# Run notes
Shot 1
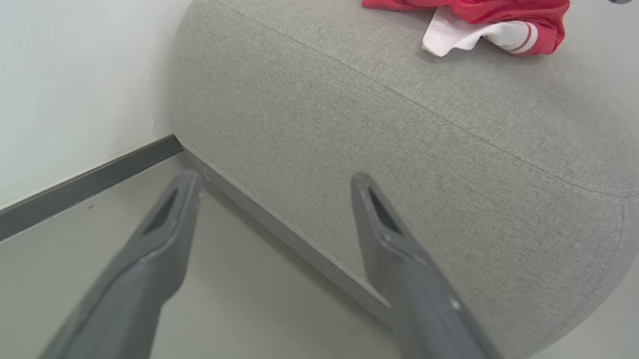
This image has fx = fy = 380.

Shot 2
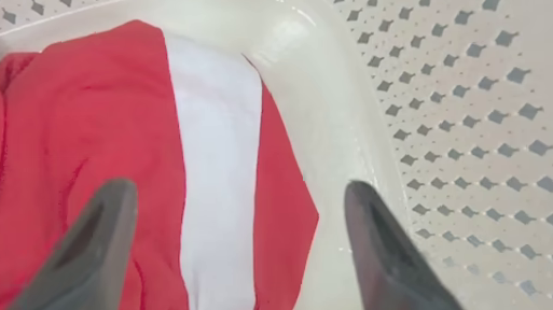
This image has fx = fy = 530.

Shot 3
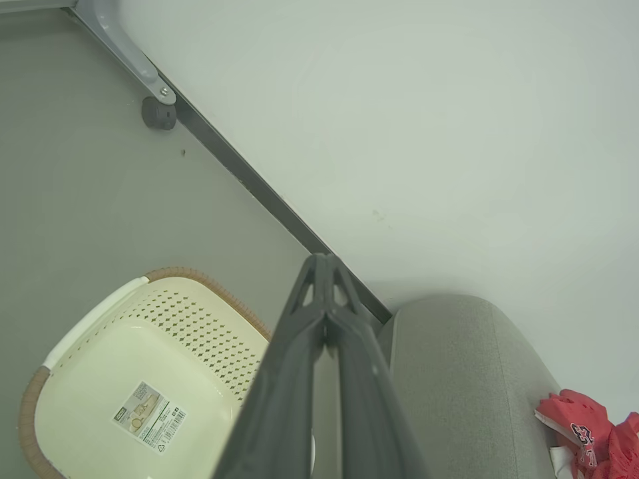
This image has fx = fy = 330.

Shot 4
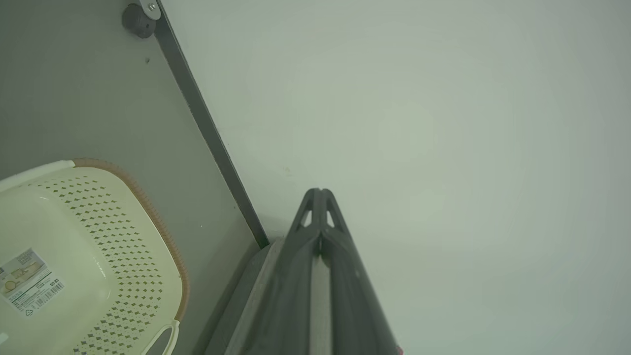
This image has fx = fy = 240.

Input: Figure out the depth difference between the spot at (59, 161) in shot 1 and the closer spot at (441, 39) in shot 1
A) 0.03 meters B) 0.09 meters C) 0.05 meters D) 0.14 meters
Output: B
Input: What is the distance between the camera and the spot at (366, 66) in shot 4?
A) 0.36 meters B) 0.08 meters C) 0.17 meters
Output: A
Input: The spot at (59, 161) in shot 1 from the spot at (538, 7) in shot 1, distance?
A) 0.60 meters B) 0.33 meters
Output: A
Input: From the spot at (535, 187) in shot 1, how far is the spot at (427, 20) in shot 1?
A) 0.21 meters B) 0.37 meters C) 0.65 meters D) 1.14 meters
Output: A
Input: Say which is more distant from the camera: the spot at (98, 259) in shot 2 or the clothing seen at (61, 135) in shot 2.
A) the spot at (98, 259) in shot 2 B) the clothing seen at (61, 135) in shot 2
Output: B
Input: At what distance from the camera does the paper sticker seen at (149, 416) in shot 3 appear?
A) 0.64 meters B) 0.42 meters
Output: B
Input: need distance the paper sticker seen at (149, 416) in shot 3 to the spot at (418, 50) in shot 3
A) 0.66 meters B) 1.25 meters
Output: A
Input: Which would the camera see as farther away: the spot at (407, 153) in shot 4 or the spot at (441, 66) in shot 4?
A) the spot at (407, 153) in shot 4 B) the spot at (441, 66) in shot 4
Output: A
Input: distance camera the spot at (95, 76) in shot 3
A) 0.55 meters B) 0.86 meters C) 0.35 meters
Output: A
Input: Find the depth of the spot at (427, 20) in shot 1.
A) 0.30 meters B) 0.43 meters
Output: B
